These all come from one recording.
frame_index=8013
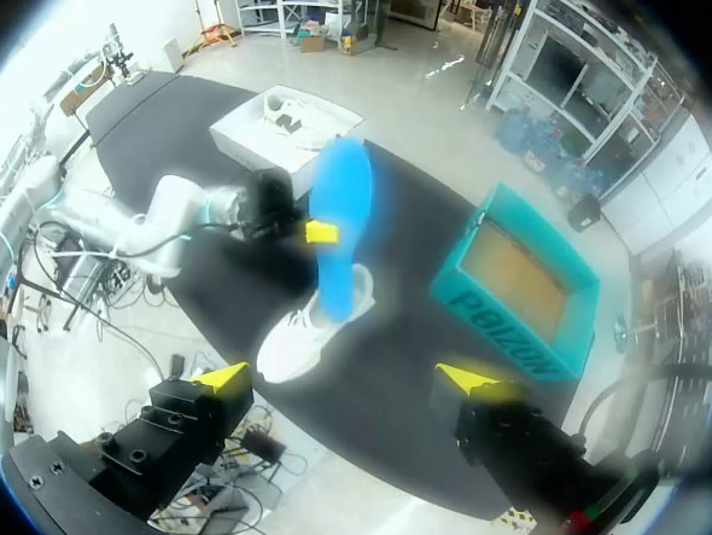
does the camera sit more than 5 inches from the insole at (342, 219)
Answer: Yes
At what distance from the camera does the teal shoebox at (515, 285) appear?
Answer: 22.5 inches
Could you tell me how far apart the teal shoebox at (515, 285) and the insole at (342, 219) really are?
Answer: 20.5 inches
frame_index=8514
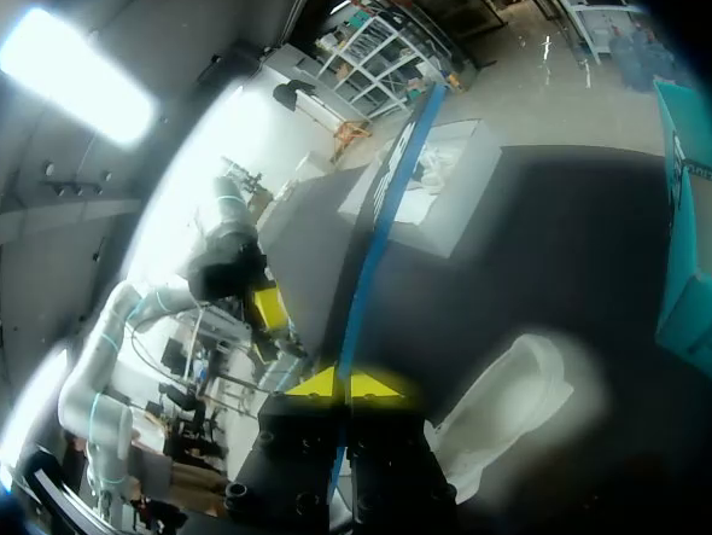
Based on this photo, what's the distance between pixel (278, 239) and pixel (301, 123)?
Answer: 140.3 inches
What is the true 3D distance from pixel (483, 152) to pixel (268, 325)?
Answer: 19.3 inches
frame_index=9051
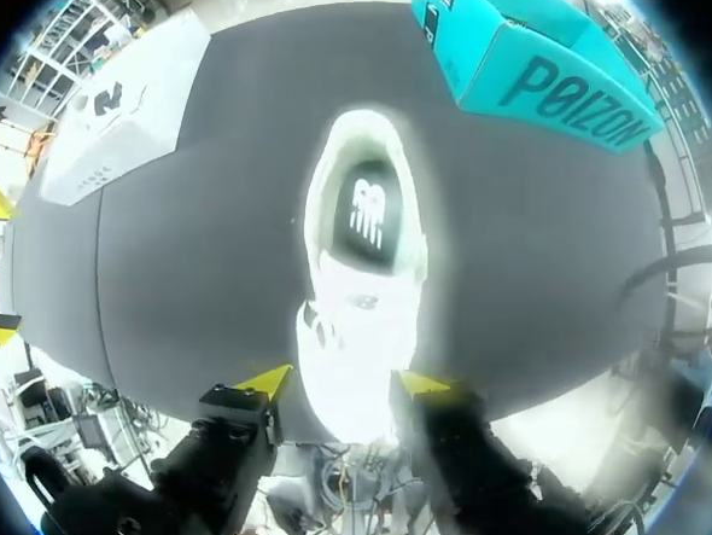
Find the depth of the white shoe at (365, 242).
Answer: 8.5 inches
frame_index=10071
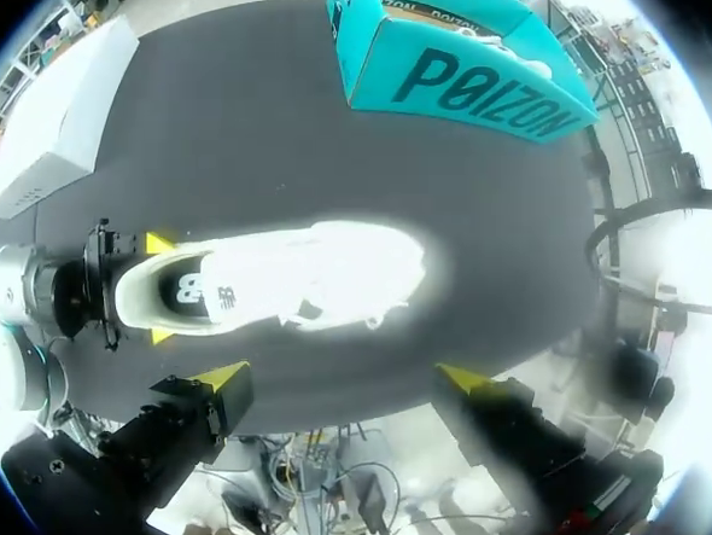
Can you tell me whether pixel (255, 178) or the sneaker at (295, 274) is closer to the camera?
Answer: The sneaker at (295, 274)
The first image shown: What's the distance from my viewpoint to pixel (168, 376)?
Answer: 42.3 inches
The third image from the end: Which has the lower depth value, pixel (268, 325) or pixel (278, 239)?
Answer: Pixel (268, 325)
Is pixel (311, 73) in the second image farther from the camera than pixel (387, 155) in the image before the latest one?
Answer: Yes
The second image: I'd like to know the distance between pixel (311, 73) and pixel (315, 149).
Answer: 66.9 inches
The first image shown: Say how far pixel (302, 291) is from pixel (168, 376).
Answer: 48.6 inches
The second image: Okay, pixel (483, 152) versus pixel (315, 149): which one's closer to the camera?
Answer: Pixel (483, 152)
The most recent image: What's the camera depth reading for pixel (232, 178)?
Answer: 10.0 inches
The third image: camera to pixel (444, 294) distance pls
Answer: 10.1 inches
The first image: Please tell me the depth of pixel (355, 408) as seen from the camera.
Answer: 18.4 inches
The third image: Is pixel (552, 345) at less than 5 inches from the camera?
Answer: No
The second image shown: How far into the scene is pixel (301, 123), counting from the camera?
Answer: 164.0 inches
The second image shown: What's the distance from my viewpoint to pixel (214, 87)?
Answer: 125.7 inches
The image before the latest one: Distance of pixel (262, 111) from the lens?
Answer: 10.6 inches
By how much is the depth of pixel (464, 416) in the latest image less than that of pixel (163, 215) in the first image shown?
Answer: 9.8 inches
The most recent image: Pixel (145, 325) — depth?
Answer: 6.0 inches
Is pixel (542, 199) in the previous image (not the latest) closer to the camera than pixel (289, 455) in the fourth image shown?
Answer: Yes
